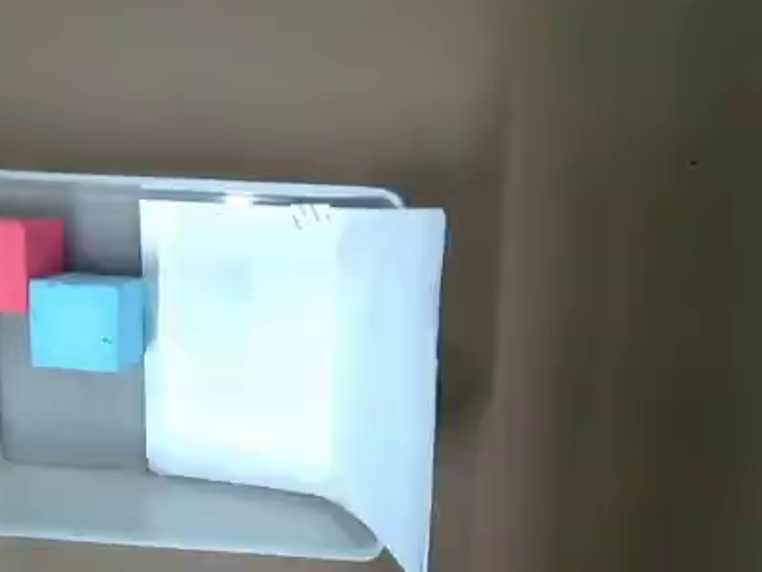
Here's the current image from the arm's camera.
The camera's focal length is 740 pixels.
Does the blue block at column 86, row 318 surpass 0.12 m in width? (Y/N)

N.

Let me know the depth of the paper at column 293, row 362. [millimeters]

561 mm.

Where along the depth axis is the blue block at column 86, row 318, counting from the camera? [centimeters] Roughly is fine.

49 cm.

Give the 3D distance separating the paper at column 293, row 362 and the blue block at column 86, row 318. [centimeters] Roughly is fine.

15 cm.

